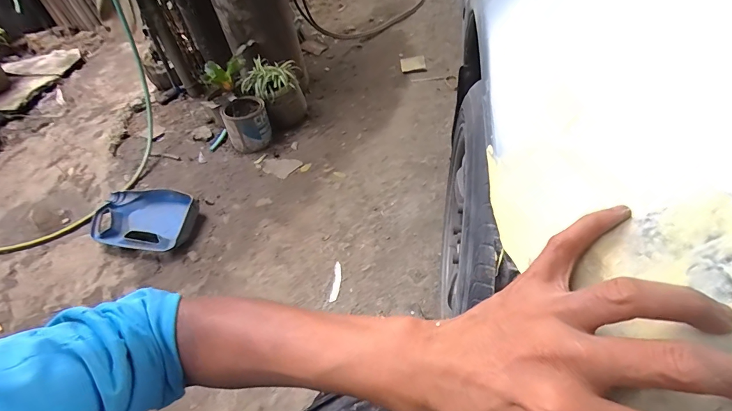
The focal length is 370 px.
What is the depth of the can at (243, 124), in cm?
137.1
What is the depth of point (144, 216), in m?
1.12
